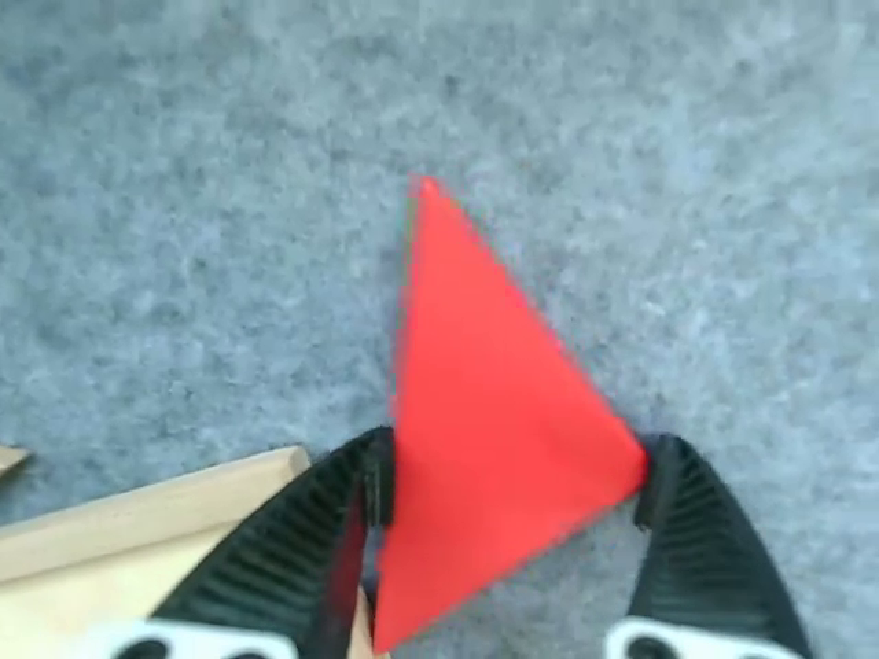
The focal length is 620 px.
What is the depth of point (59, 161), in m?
0.120
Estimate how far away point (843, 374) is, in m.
0.110
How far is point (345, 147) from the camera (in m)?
0.113
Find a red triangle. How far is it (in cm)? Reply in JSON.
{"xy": [514, 453], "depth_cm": 11.1}
